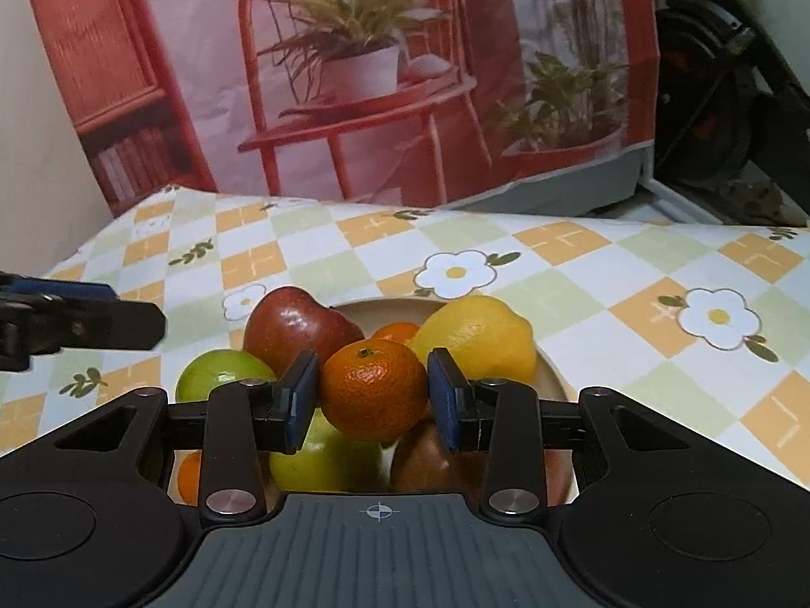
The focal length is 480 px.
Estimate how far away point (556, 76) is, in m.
0.912
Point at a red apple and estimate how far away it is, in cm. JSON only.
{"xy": [296, 328], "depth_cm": 22.0}
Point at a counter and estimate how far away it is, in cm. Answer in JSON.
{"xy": [686, 249], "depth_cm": 28.9}
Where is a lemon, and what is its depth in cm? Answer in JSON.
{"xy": [476, 336], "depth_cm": 19.5}
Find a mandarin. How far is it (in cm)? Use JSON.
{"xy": [374, 398], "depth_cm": 12.5}
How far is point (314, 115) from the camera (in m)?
0.830
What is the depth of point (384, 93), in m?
0.842
